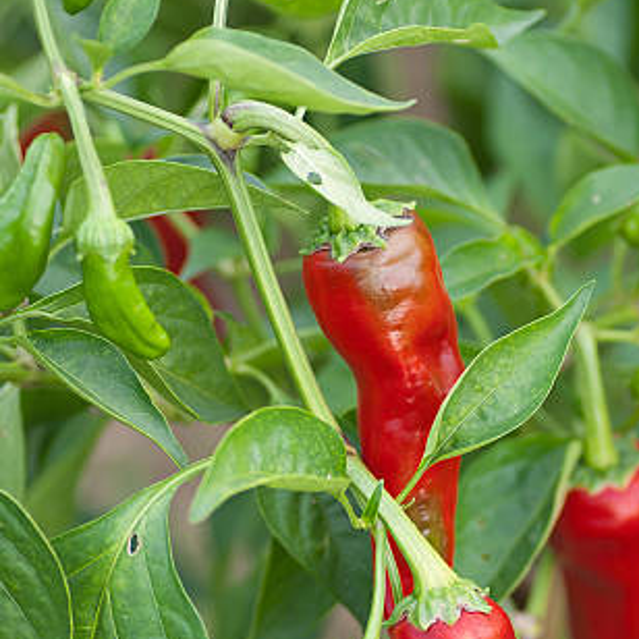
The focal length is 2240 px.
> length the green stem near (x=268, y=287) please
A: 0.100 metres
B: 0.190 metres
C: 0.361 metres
A: 0.100 metres
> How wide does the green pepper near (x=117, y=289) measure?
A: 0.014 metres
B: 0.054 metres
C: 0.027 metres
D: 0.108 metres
A: 0.014 metres
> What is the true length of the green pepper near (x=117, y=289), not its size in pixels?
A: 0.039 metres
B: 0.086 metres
A: 0.039 metres
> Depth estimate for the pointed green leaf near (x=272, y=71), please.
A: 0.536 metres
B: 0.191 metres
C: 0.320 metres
A: 0.536 metres
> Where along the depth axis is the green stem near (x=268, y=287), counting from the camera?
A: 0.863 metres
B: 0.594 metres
B: 0.594 metres
